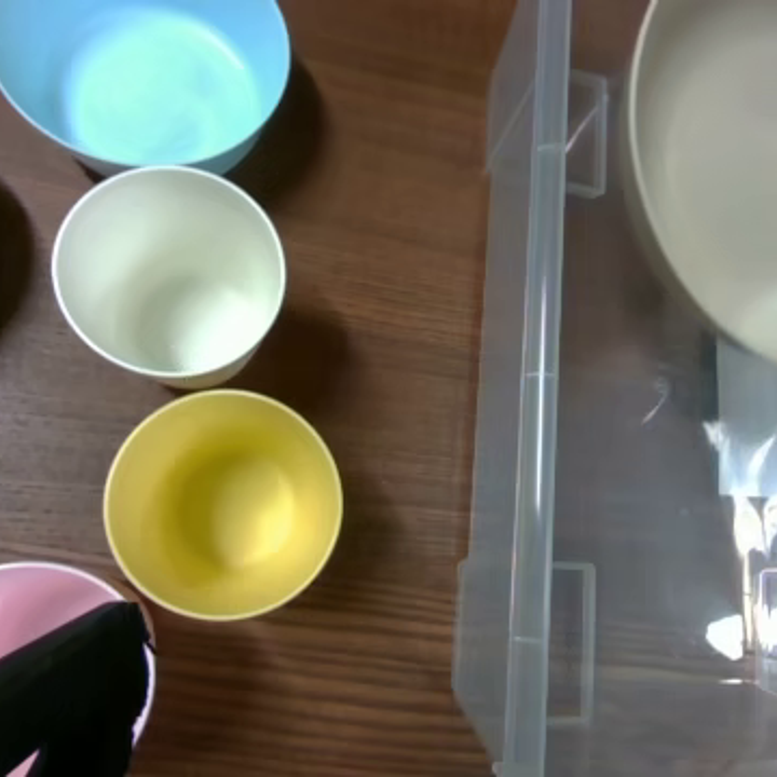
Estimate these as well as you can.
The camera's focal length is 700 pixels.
To push the yellow cup away from the gripper, which side of it should your hand go on, right or left, as seen from the camera?
right

Which way, right or left, should the robot turn its wrist to bring the yellow cup to the middle of the picture?
left

